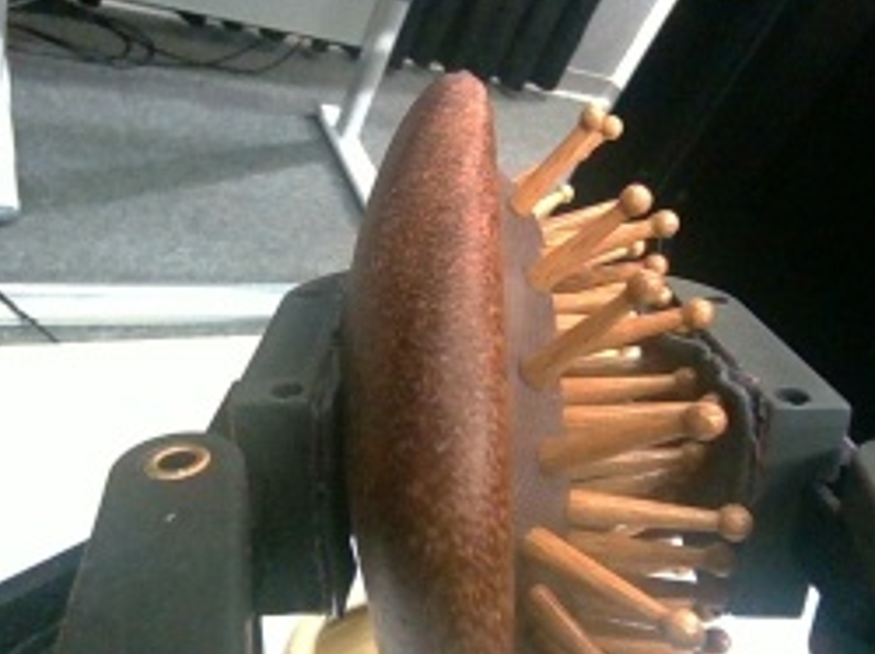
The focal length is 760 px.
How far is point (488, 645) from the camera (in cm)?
6.8
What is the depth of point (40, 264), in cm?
120.8
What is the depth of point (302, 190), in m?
1.63
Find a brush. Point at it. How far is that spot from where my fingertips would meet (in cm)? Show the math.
Where the fingertips would meet: at (498, 362), depth: about 11.4 cm
Brush: at (540, 424), depth: about 8.6 cm
Ahead = object depth - fingertip depth = 8.6 - 11.4 = -2.8 cm
Right of the fingertips: about 0.3 cm
Down from the fingertips: about 0.5 cm
Total distance = sqrt(ahead^2 + right^2 + down^2) = sqrt((-2.8)^2 + 0.3^2 + 0.5^2) = 2.9 cm
